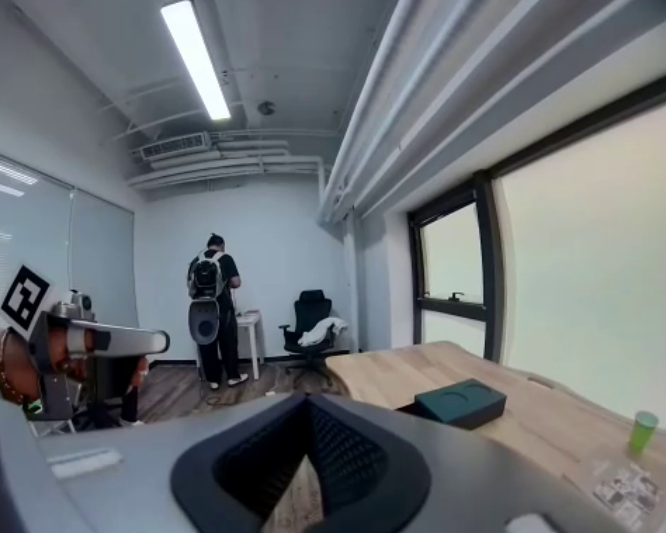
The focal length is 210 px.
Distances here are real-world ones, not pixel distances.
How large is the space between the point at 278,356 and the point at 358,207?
2.340 meters

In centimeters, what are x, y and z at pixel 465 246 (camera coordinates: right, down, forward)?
(99.9, -16.3, 150.0)

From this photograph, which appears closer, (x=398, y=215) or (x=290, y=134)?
(x=398, y=215)

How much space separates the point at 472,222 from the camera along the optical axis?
1409 millimetres

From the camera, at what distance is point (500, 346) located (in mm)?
1123

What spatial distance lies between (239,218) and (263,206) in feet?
1.302

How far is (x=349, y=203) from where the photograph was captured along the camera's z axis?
2333 millimetres

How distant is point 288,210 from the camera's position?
304.3 centimetres

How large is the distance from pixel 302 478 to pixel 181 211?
353.8 centimetres

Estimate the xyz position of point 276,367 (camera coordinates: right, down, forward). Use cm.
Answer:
(-77.4, 140.3, 266.3)

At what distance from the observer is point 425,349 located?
113.8 centimetres

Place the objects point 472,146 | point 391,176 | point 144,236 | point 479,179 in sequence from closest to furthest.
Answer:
point 472,146, point 479,179, point 391,176, point 144,236

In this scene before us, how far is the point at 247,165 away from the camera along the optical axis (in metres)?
2.637

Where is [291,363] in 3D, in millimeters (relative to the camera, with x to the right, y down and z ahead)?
(-572, 1374, 2770)

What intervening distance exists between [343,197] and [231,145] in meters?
1.692

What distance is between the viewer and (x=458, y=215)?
5.063 feet

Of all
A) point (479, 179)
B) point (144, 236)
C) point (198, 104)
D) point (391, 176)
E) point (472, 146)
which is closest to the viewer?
point (472, 146)

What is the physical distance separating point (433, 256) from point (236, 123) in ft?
9.707

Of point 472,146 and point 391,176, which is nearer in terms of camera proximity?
point 472,146

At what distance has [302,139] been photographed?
9.195 feet

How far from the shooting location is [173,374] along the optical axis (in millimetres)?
2249

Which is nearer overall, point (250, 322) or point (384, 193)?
point (384, 193)

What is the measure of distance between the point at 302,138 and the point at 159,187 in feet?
7.803
